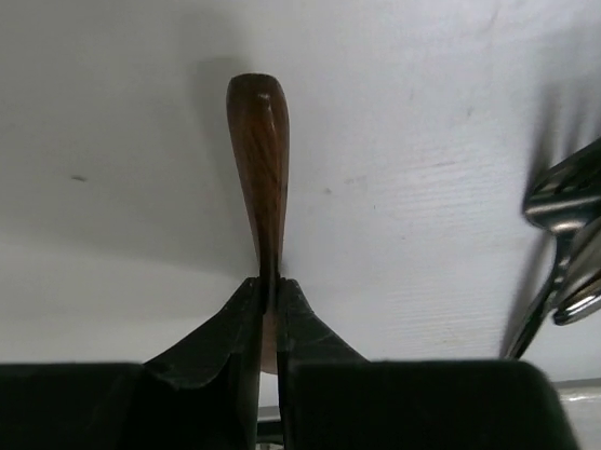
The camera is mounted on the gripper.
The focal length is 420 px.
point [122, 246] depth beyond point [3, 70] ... 4.9 cm.
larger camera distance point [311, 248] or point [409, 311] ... Point [409, 311].
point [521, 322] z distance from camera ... 19.4 cm.
